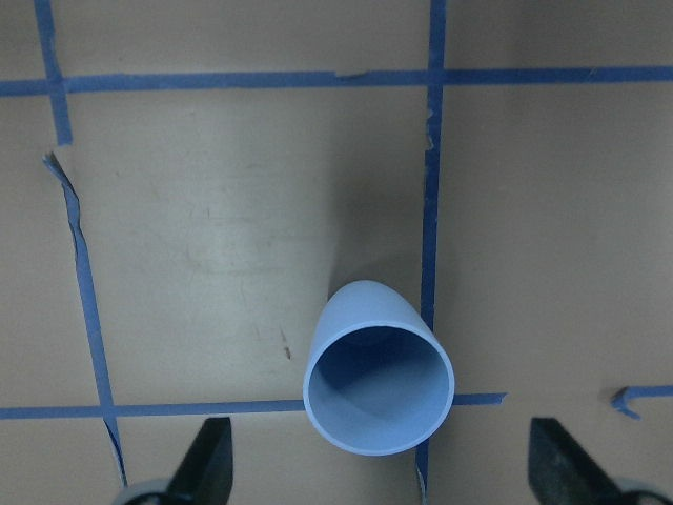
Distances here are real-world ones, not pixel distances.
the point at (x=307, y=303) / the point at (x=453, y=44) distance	7.8 in.
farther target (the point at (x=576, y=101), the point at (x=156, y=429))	The point at (x=156, y=429).
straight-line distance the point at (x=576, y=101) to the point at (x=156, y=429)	15.1 in.
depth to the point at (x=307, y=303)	13.9 in.
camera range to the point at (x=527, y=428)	15.2 in.
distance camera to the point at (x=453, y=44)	12.1 in.
